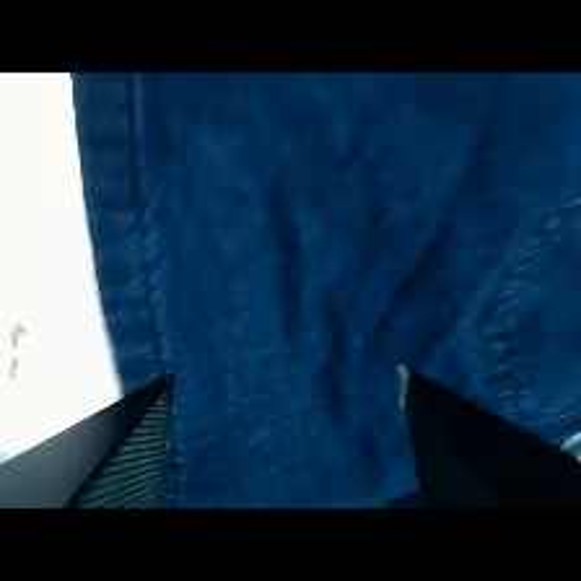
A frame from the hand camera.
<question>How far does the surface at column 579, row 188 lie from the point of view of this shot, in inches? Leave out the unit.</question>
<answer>10.6</answer>
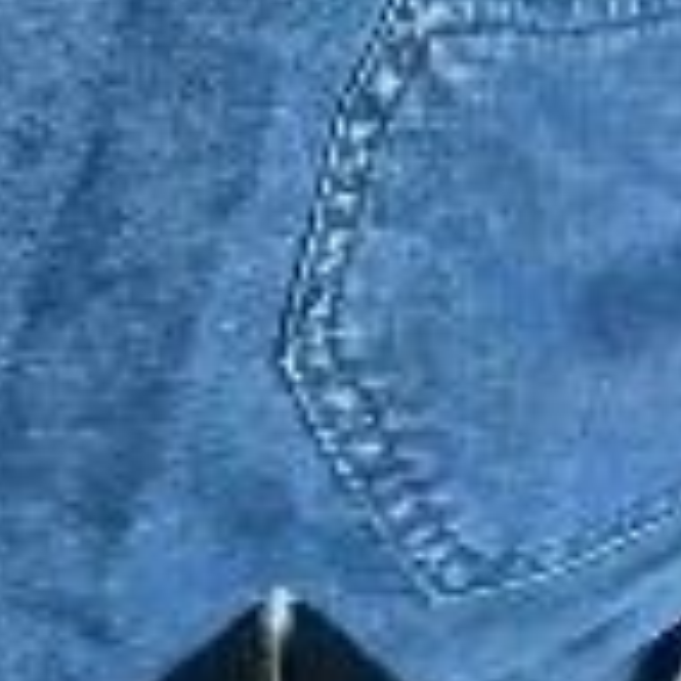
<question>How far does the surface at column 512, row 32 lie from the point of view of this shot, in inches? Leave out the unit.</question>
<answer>12.6</answer>
